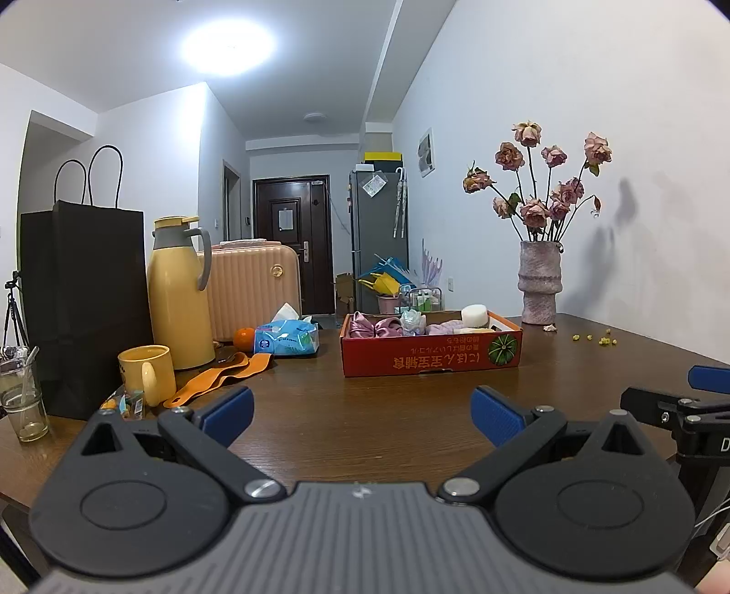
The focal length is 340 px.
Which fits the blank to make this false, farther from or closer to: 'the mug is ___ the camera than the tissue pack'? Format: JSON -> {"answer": "farther from"}
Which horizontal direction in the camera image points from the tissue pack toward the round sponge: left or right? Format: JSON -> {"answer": "right"}
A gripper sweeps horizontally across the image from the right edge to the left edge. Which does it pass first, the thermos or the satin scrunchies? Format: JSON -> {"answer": "the satin scrunchies"}
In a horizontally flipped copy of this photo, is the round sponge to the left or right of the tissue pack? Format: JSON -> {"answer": "left"}
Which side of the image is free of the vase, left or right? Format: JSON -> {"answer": "left"}
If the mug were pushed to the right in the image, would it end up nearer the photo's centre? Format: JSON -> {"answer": "yes"}
